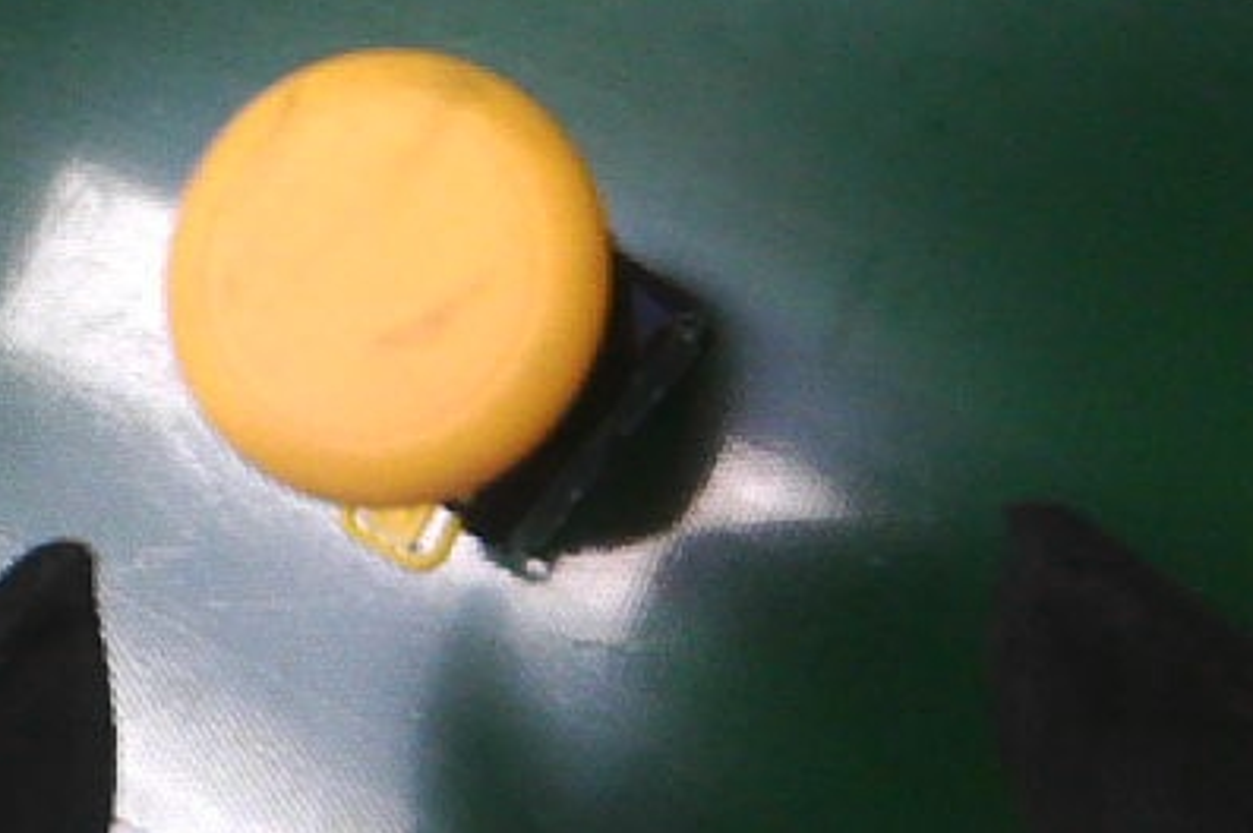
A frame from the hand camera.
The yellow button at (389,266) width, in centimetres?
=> Somewhere near 3.8 centimetres.
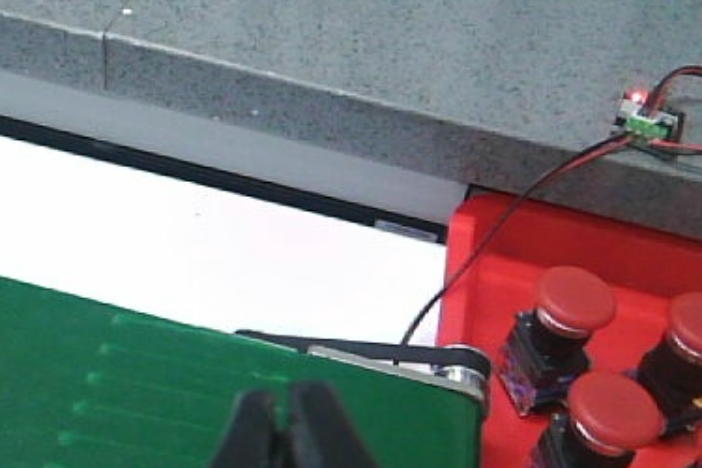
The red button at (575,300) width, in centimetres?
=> Somewhere near 3.4 centimetres.
